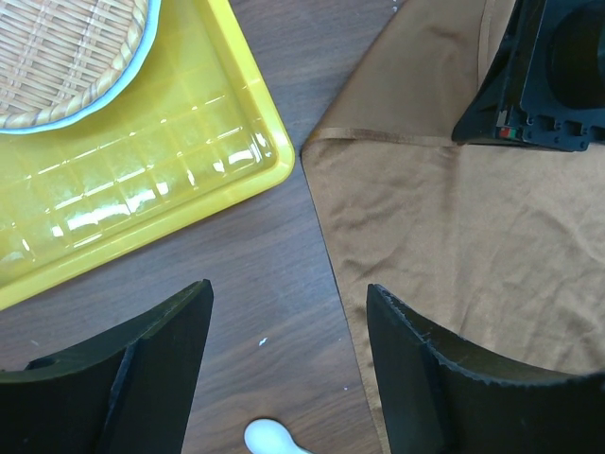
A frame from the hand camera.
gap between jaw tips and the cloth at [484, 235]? 259 millimeters
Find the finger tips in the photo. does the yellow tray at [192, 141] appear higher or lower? Higher
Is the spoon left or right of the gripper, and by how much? Left: 28 millimeters
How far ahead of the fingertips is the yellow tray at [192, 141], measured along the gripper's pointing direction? 160 millimeters
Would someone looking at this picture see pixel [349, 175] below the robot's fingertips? No
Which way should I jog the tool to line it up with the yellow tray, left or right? Left
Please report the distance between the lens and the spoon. 314 millimeters
